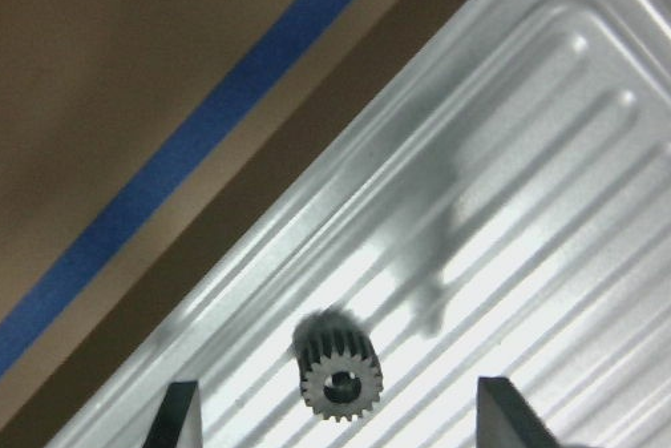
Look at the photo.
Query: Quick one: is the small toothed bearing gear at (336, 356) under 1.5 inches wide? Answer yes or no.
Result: Yes
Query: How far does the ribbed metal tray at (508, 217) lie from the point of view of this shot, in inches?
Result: The ribbed metal tray at (508, 217) appears at a camera distance of 6.3 inches.
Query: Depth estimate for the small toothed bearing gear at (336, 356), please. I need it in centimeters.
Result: In this image, the depth of the small toothed bearing gear at (336, 356) is roughly 15.4 centimeters.
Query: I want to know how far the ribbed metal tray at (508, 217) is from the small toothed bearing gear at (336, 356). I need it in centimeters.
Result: Between the ribbed metal tray at (508, 217) and the small toothed bearing gear at (336, 356), the distance is 5.7 centimeters.
